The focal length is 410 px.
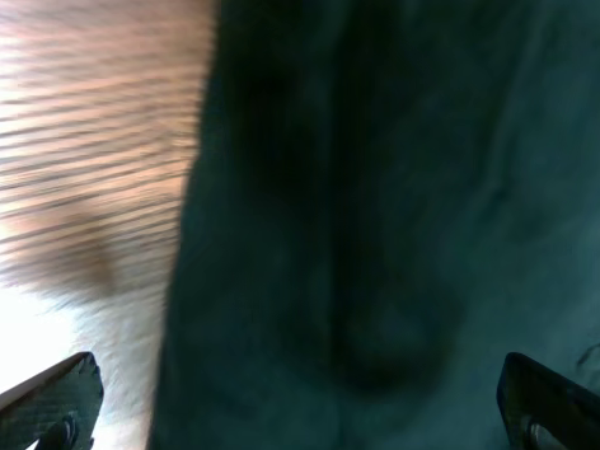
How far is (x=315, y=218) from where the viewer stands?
12.8 cm

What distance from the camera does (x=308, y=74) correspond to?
11.0 centimetres

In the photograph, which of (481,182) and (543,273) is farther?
(543,273)

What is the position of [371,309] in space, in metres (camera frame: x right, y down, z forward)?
(0.026, 0.031, 0.149)

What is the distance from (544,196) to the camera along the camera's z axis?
163 millimetres

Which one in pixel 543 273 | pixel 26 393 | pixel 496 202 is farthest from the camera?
pixel 543 273

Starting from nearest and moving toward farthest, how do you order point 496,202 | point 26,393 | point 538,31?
point 26,393
point 538,31
point 496,202

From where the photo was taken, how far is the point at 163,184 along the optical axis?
107 mm

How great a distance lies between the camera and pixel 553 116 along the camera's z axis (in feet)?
0.49

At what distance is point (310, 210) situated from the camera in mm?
127

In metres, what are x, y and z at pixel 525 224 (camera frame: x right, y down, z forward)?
(0.091, 0.000, 0.164)

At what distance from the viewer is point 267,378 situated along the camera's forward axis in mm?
145

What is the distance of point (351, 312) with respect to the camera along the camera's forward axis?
146 millimetres

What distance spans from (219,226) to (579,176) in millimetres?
147

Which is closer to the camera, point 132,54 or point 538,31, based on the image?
point 132,54

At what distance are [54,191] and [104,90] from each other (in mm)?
27

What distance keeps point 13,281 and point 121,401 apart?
4.9 cm

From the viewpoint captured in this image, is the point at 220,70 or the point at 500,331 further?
the point at 500,331

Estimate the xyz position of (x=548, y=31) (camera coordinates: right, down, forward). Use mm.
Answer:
(82, -64, 134)

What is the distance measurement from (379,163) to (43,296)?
10.1 cm

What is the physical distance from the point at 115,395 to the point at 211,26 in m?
0.11

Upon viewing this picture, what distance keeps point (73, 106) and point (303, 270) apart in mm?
78

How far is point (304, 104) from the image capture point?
114mm
